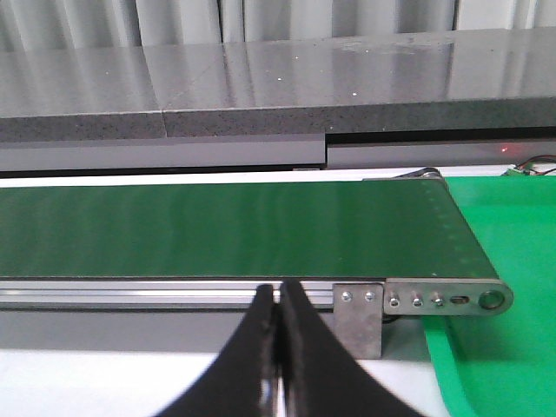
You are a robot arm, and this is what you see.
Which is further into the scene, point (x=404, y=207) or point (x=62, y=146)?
Point (x=62, y=146)
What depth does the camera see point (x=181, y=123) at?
Around 57.3 cm
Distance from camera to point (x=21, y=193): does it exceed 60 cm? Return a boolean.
False
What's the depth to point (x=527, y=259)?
Around 39.4 cm
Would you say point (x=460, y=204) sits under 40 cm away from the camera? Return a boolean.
False
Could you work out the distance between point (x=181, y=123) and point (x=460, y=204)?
Around 36.5 cm
